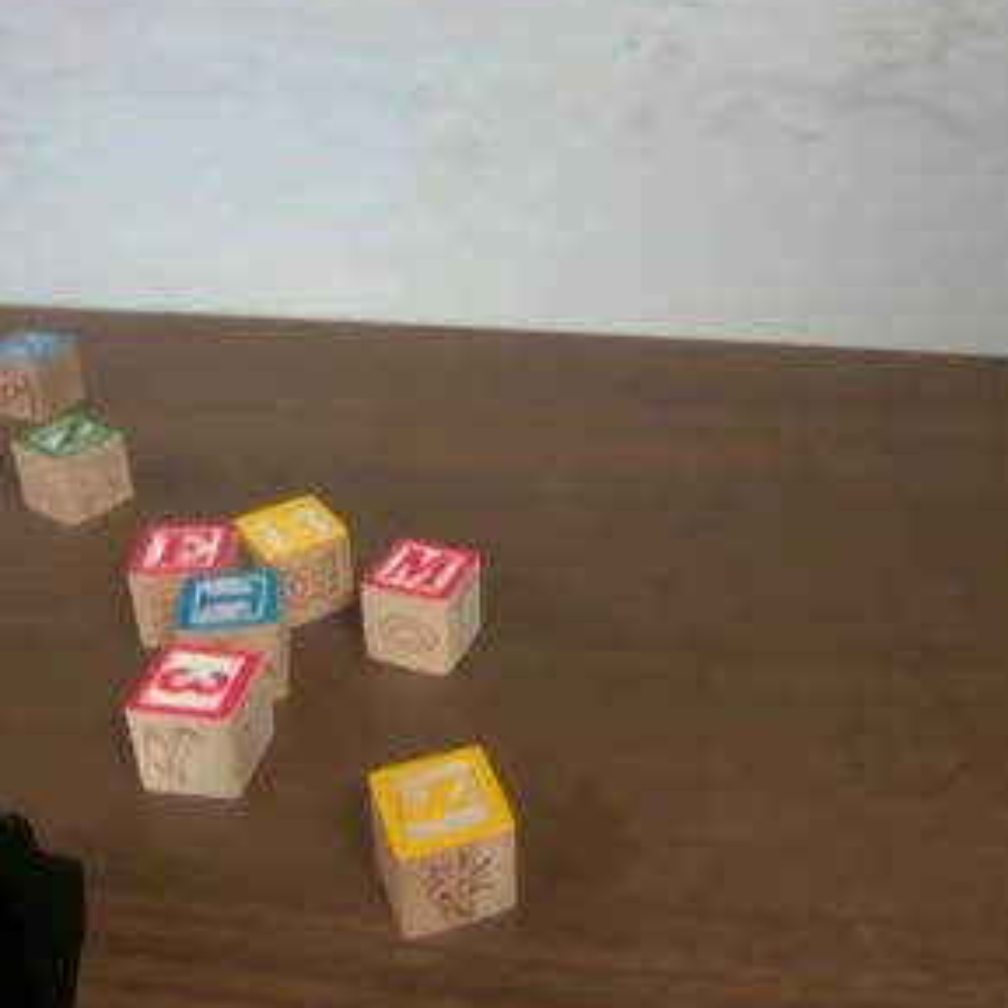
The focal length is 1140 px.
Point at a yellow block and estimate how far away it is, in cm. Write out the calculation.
Position in the image: (439, 796)
Opposite edges: (378, 818), (500, 787)
Span in pixels = √((500 - 378)² + (818 - 787)²) = 126 px
Physical span ≈ 3.1 cm
Depth = focal length × physical span / span in pixels = 1140 × 3.1 / 126 = 28.0 cm
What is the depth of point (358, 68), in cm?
56.3
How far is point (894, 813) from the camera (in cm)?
32.9
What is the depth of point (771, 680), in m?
0.379
